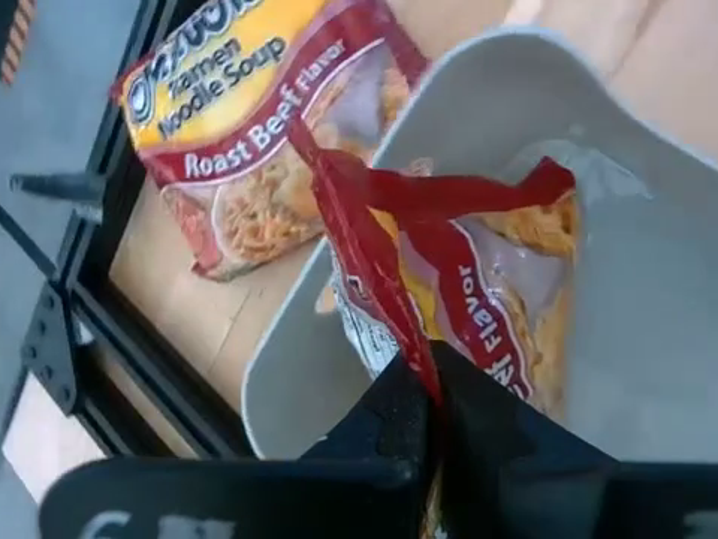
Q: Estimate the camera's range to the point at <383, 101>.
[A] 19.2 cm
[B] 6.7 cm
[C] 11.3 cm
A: A
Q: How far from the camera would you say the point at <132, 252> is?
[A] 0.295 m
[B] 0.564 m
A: A
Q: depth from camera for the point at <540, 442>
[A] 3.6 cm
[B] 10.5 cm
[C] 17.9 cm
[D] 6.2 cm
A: D
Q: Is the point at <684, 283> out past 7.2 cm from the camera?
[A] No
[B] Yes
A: B
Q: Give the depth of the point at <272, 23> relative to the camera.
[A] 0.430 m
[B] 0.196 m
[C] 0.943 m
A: B
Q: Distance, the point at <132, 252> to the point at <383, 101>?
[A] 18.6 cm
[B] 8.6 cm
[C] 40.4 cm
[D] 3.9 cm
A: A
